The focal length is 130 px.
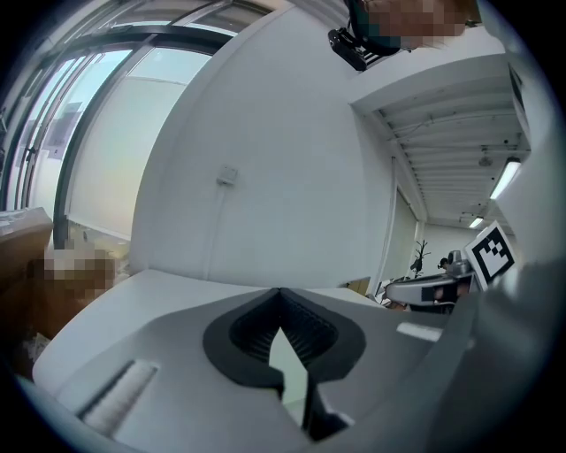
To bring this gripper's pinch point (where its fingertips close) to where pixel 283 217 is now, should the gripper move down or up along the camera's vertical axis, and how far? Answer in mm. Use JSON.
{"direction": "up", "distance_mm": 93}

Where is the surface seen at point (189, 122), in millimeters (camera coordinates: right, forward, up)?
(-433, 465, 479)

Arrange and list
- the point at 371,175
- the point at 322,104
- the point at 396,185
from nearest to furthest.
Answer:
1. the point at 322,104
2. the point at 371,175
3. the point at 396,185

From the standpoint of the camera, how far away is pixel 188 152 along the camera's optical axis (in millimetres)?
489

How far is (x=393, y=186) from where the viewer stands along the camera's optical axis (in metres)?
1.602

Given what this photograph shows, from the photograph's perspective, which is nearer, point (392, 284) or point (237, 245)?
point (392, 284)

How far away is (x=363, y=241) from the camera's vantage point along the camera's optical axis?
1206 millimetres

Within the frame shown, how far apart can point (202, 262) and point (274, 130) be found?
2.596 ft

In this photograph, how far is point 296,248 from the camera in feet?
2.633

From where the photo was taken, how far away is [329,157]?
0.883 metres

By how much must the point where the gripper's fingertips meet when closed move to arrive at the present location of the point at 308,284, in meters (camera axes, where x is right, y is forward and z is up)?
(0.174, 0.766, -0.364)

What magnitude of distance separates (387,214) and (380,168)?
622mm

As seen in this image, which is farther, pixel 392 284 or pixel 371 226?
pixel 371 226

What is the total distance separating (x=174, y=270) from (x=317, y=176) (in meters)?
0.961

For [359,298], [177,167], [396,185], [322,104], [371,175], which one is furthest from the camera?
[396,185]

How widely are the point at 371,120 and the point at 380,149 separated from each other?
39.0cm

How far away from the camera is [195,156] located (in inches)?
19.97

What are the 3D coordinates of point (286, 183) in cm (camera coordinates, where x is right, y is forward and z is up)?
(2.8, 73.6, 23.0)

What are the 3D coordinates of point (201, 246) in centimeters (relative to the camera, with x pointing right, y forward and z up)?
(-36.9, 55.7, -10.1)

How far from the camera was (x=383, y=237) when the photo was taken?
150.3 cm

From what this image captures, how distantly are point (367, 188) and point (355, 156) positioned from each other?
0.345 metres

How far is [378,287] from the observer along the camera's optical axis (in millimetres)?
2035

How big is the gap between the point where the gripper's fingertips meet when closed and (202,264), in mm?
608

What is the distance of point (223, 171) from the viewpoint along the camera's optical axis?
56.1cm

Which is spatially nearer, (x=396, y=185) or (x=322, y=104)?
(x=322, y=104)

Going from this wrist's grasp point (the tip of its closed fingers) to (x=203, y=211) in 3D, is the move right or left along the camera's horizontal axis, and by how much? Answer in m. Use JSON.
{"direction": "left", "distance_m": 0.358}

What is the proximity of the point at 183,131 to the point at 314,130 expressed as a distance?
789 mm
